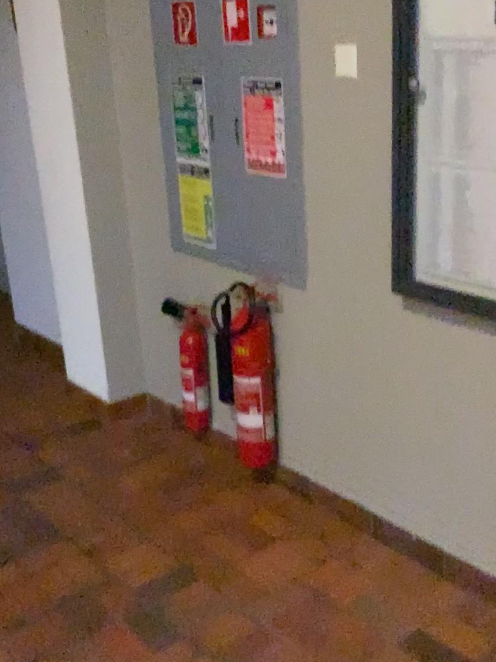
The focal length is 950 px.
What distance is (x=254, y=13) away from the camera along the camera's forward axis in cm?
290

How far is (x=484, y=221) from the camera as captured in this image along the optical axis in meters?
2.40

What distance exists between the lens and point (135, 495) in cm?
342

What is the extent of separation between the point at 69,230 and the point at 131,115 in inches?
22.1

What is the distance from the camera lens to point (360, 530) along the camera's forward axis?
3.10 metres

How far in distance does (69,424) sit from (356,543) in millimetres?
1531

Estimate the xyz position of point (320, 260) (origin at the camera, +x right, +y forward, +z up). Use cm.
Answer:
(23, 297, 22)

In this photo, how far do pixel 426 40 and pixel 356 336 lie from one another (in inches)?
36.1

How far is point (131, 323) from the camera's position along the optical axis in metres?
3.98

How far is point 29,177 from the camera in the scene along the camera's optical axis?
4467 millimetres

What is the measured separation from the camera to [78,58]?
3673 mm

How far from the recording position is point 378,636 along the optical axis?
260 centimetres

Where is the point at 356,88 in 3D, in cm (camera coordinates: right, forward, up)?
(30, 263, 67)

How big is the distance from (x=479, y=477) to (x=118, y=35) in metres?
2.12

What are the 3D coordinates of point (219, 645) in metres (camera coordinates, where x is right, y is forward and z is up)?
(-0.08, 2.61, -0.88)

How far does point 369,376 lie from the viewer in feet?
9.56
